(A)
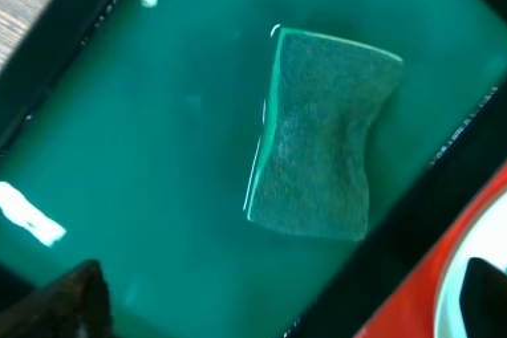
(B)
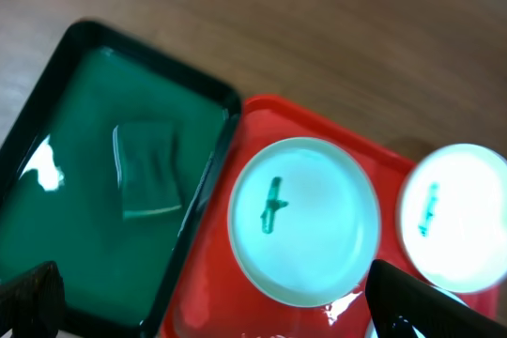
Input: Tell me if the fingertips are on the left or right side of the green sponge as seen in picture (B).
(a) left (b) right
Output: (b) right
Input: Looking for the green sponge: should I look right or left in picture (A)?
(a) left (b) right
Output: (b) right
